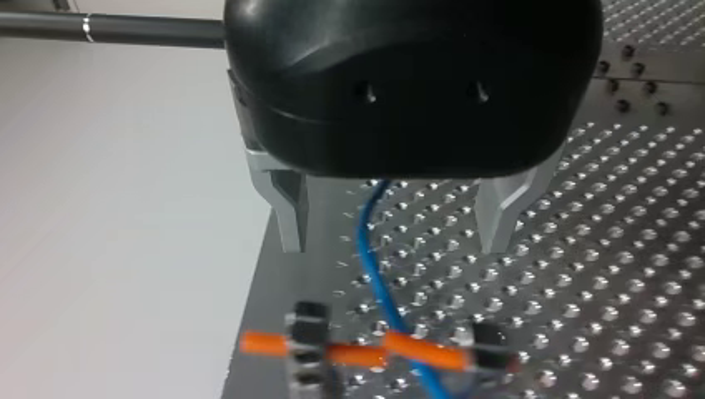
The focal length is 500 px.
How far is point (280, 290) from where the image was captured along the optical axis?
0.278 metres

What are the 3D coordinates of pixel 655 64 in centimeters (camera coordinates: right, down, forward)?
(26.3, -13.4, 44.8)

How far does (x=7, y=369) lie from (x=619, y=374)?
0.972ft

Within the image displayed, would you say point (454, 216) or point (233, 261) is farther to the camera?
point (454, 216)

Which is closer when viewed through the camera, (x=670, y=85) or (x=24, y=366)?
(x=24, y=366)

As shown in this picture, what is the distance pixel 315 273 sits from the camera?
0.286m

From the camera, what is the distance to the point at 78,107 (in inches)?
15.58

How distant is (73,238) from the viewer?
0.996 feet

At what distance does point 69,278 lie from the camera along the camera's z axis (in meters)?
0.283

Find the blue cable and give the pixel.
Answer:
(368, 256)

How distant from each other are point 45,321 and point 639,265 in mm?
326

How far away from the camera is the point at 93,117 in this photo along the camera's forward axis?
38.7cm

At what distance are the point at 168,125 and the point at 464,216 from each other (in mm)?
231

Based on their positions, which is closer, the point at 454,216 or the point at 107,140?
the point at 454,216

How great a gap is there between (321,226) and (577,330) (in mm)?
153

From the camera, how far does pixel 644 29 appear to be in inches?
19.40

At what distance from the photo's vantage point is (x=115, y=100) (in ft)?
1.319

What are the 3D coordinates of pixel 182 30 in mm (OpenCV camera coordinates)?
(-187, -196, 540)
